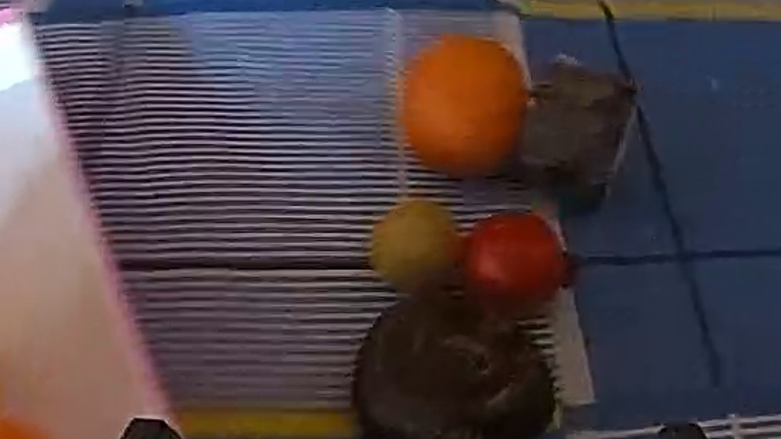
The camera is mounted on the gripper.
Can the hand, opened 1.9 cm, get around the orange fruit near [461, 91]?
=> No
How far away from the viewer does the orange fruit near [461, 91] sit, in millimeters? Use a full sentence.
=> From where the picture was taken, the orange fruit near [461, 91] is about 227 mm away.
